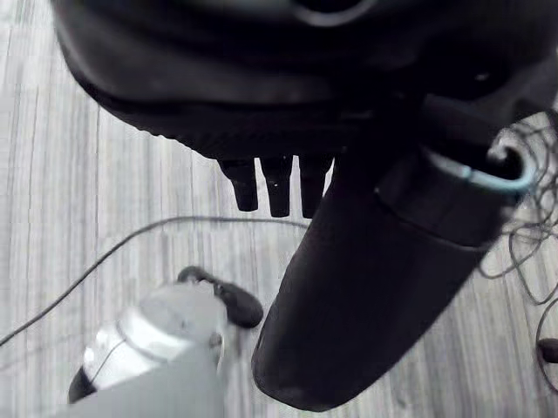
**Which of the point at <67, 106> and the point at <319, 285> is at the greater distance from the camera?
A: the point at <67, 106> B: the point at <319, 285>**
A

**Which of the point at <262, 213> and the point at <291, 397> is at the greater distance from the camera?
A: the point at <262, 213> B: the point at <291, 397>**
A

**Which of the point at <207, 236> and the point at <345, 143> is at the greater distance from the camera?
A: the point at <345, 143> B: the point at <207, 236>**
B

**does the point at <203, 219> exceed 30 cm in distance from the camera
A: No B: Yes**
B

**If I drew a straight line from the point at <291, 397> to the point at <319, 285>, how long would it be?
A: 2.4 cm B: 8.8 cm C: 4.6 cm**
B

